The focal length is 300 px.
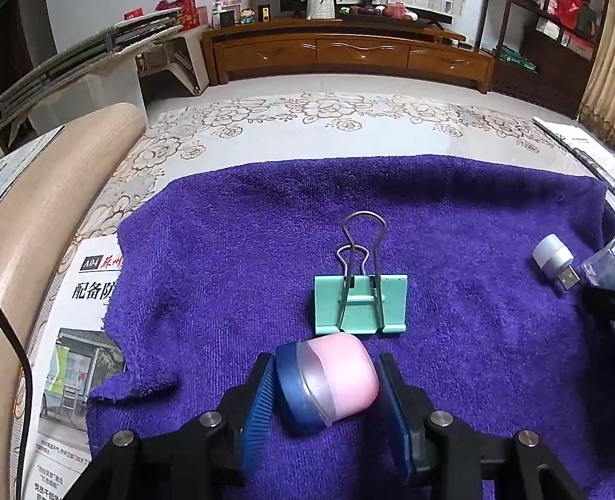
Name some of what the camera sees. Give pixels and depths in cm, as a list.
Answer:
- green binder clip (361,304): 12.7 cm
- blue lid (297,390): 9.6 cm
- wooden cabinet (350,56): 154.9 cm
- purple towel (232,249): 16.0 cm

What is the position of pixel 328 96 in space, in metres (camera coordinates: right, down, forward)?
(0.023, -0.189, 0.333)

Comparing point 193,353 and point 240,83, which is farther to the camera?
point 240,83

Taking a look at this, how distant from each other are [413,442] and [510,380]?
84 millimetres

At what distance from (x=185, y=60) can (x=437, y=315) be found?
77.12 inches

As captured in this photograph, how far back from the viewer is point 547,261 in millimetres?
138

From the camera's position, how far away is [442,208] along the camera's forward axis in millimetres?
180

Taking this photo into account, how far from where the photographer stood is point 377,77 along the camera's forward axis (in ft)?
5.324

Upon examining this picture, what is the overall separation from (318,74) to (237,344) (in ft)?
6.255

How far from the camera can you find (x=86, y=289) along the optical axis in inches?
6.37

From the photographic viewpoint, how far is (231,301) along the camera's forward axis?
0.144 m

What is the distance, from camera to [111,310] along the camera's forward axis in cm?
10.7

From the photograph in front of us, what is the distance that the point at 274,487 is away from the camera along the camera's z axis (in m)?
0.089

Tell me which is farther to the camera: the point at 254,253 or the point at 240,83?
the point at 240,83

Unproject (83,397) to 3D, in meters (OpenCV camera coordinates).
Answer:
(-0.124, 0.074, 0.115)

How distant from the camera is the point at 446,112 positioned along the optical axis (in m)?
0.310

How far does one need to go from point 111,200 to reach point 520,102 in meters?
2.451

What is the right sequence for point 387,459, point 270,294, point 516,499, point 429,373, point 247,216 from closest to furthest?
point 516,499 < point 387,459 < point 429,373 < point 270,294 < point 247,216
